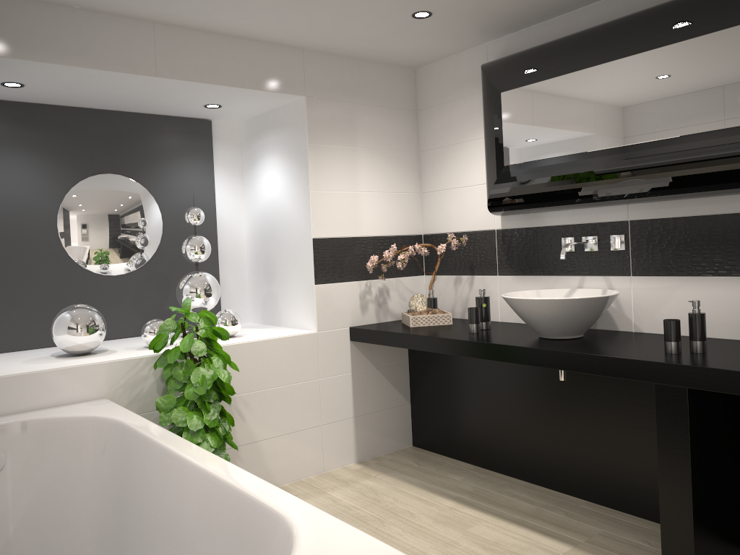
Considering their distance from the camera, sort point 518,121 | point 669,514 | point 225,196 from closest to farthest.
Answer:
point 669,514
point 518,121
point 225,196

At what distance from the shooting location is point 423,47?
388 centimetres

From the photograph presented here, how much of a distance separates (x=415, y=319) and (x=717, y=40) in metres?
2.10

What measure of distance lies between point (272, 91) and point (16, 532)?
8.14 ft

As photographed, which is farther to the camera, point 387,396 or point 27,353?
point 387,396

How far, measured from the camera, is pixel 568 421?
3.30 m

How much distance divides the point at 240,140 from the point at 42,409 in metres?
2.25

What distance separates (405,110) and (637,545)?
9.35 feet

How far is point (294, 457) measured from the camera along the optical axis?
3.70 meters

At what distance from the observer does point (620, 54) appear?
2911mm

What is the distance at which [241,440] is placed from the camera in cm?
349

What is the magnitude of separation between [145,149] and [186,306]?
140 cm

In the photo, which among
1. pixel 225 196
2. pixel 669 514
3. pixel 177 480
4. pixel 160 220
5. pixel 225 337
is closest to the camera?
pixel 177 480

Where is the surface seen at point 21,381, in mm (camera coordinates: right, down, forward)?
(-1546, 553, 2840)

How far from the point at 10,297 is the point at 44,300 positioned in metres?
0.17

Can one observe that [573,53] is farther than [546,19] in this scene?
No

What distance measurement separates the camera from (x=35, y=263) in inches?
143

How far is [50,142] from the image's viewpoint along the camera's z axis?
12.1ft

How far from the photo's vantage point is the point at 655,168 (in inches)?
111

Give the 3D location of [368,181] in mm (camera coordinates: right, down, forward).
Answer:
(-7, -481, 4081)

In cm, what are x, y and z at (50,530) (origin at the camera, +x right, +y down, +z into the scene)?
(-133, 114, 267)

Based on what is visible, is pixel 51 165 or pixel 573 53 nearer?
pixel 573 53

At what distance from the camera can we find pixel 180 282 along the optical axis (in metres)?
3.83
